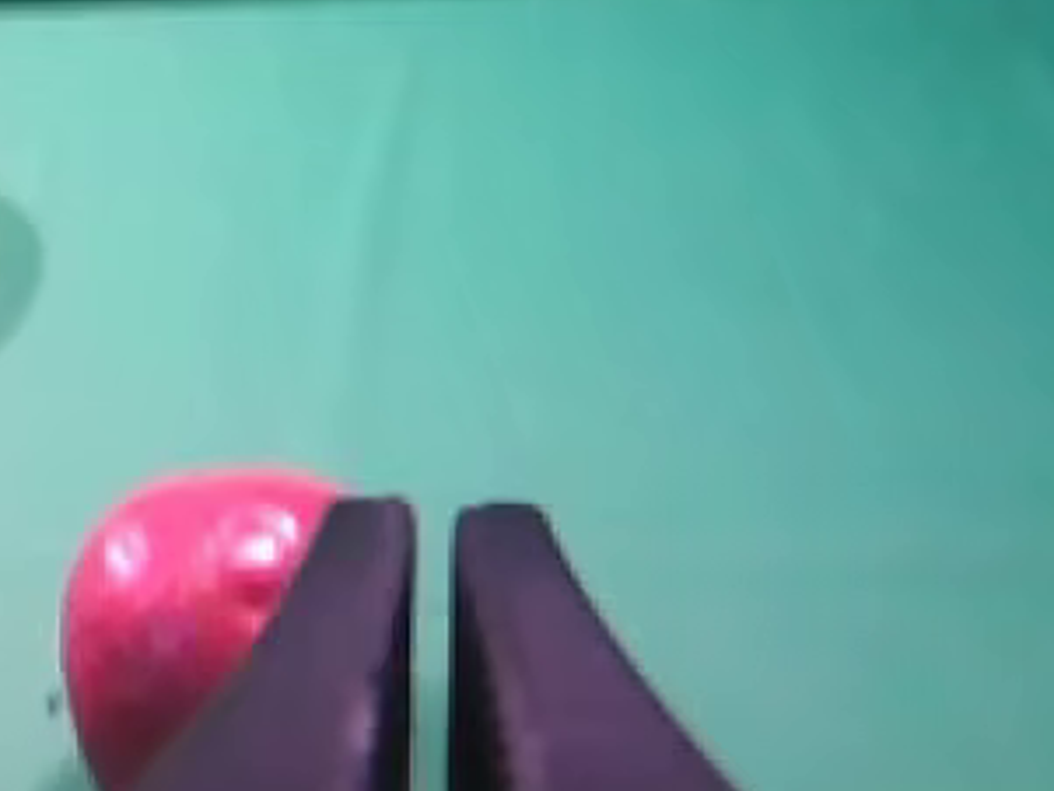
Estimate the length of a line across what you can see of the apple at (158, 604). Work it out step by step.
Physical span ≈ 6.4 cm
Edge pixels: (71, 714), (265, 471)
Span in the image = sqrt((265 - 71)^2 + (714 - 471)^2) = 311 px
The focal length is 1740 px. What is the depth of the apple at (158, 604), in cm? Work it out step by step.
Distance = focal length * physical span / span in the image = 1740 * 6.4 / 311 = 35.8 cm
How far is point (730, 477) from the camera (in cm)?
47.4
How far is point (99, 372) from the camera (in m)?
0.55
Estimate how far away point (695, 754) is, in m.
0.09
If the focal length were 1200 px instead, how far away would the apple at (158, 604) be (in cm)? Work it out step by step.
Distance = focal length * physical span / span in the image = 1200 * 6.4 / 311 = 24.7 cm
